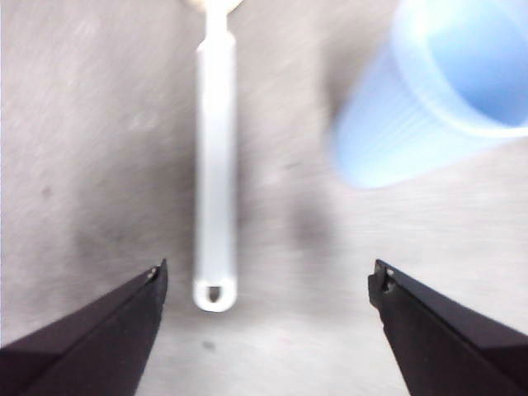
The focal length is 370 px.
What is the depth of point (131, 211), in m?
0.21
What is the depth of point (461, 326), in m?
0.09
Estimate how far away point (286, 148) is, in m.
0.25
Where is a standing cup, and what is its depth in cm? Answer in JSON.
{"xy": [430, 99], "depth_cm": 15.4}
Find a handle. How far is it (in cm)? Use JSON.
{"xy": [214, 165], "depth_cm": 22.9}
